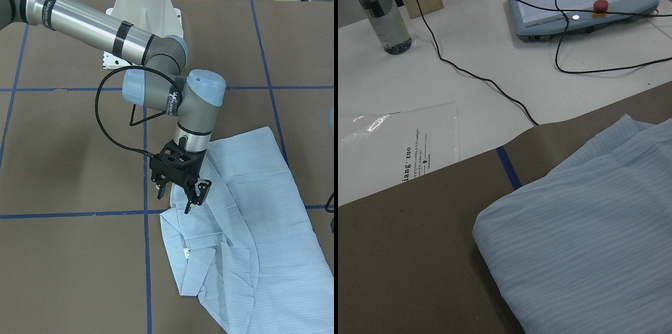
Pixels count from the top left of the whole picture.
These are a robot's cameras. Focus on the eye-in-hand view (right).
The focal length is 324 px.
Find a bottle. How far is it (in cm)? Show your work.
Location: (384, 25)
Opposite edges: (374, 29), (402, 16)
Apparent size = sqrt((402 - 374)^2 + (29 - 16)^2) = 31 px
True size: about 6.7 cm
Depth = focal length * true size / apparent size = 324 * 6.7 / 31 = 70.0 cm
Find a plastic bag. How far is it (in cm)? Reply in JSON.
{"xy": [364, 153], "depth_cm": 57.4}
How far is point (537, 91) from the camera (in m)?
0.603
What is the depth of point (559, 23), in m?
0.663
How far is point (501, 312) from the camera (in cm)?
29.6
